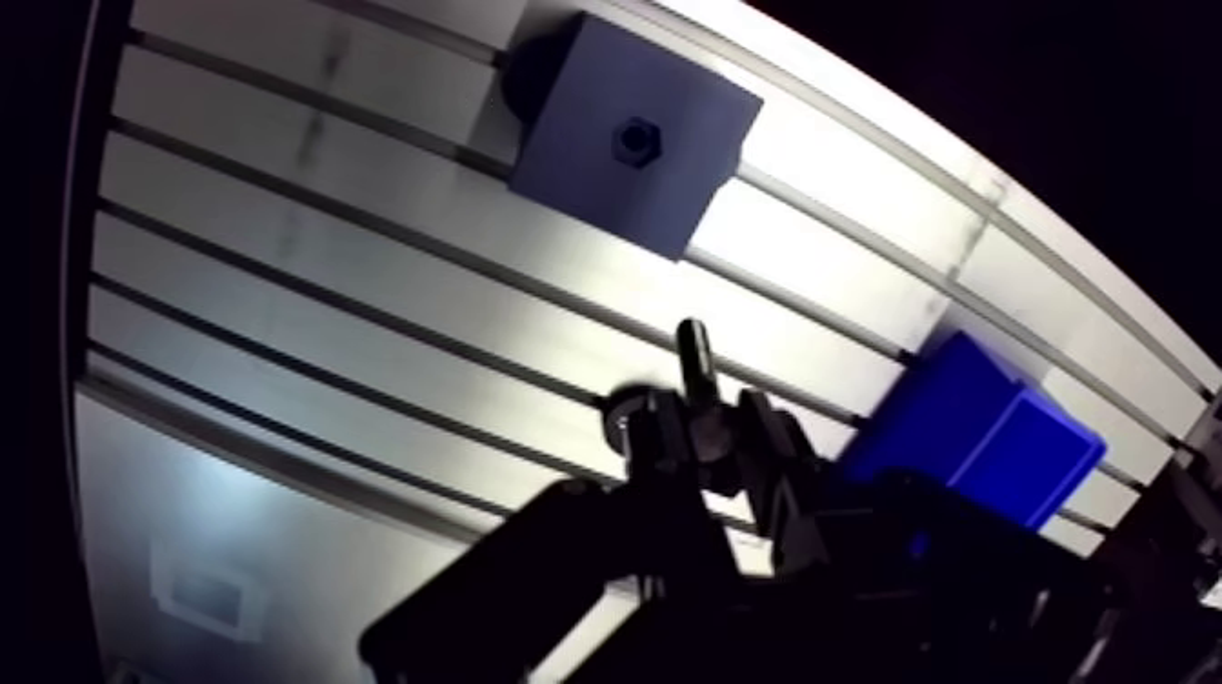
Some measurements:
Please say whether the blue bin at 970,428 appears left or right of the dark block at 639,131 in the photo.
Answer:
Right
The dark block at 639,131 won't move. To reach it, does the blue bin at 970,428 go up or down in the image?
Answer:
Up
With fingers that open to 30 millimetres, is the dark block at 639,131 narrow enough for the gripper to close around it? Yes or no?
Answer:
No
